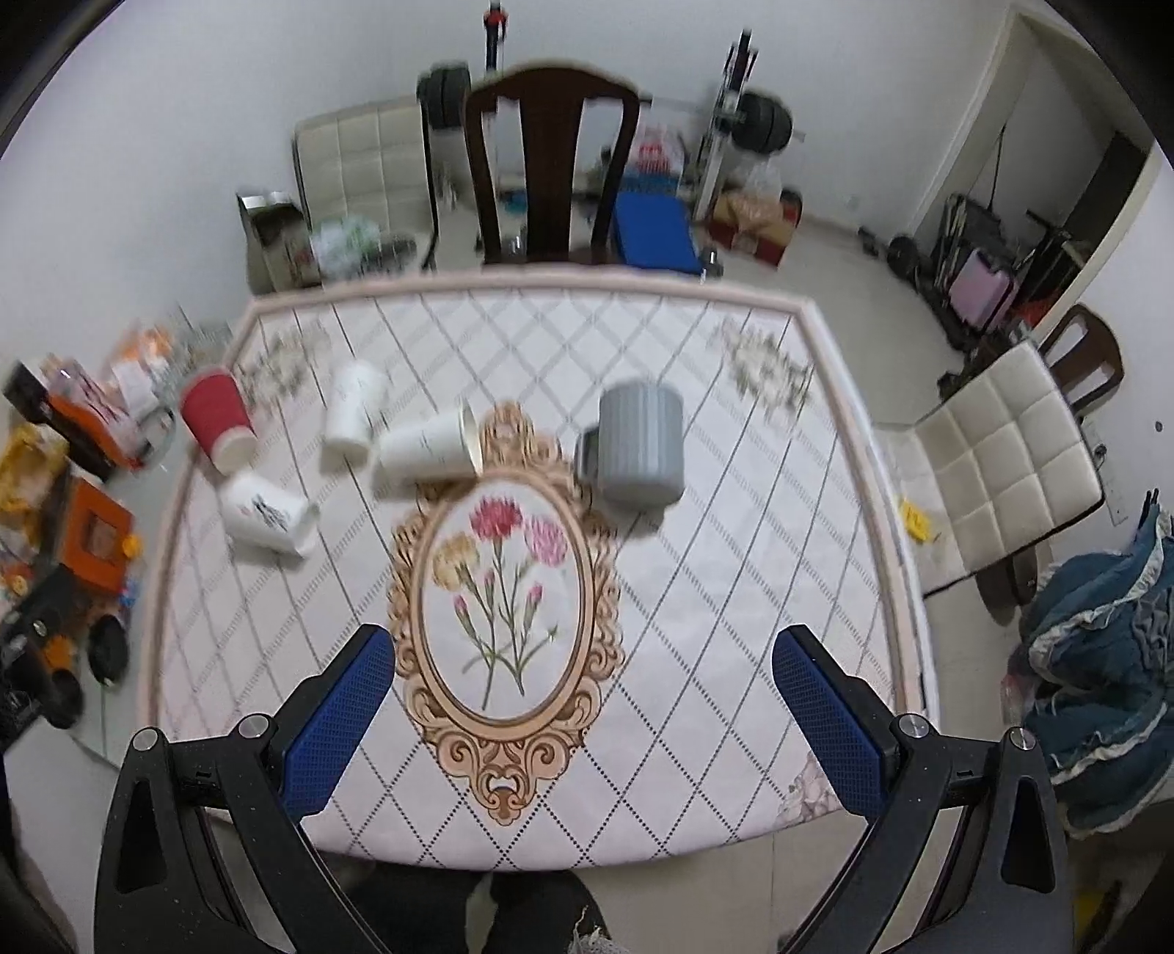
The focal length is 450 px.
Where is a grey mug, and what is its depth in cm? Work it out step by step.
Position in the image: (633, 455)
Edge pixels: (629, 381), (629, 505)
Size in pixels = 505 - 381 = 124 px
Real size ≈ 11.3 cm
Distance from the camera = focal length * real size / size in pixels = 450 * 11.3 / 124 = 41.0 cm
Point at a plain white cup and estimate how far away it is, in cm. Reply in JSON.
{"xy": [360, 385], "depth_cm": 41.0}
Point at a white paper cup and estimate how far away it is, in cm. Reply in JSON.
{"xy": [263, 514], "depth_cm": 34.2}
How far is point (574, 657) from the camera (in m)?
0.375
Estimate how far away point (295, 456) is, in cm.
43.2
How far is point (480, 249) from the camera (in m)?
1.692
